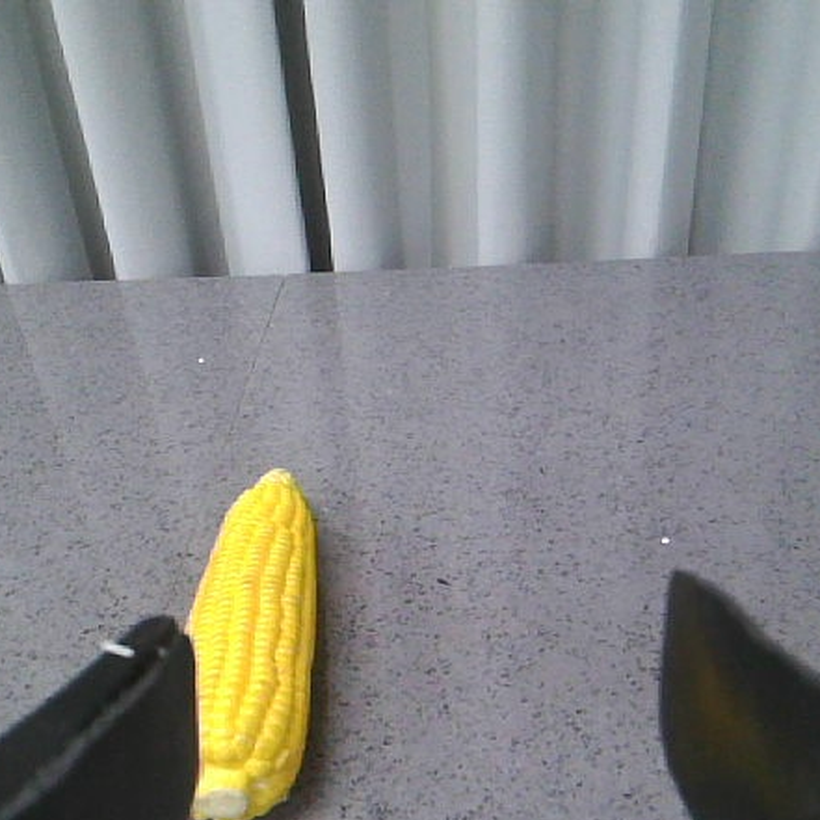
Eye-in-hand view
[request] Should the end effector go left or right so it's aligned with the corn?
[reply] left
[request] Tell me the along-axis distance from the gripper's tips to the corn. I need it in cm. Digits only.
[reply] 18.3
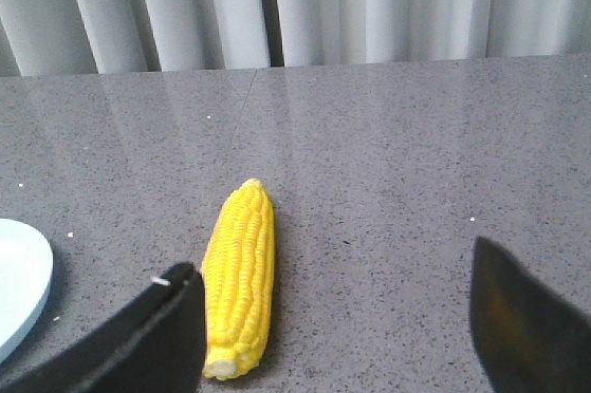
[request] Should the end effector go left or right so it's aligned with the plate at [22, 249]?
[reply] left
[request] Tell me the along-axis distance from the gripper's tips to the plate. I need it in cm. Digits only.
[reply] 25.4
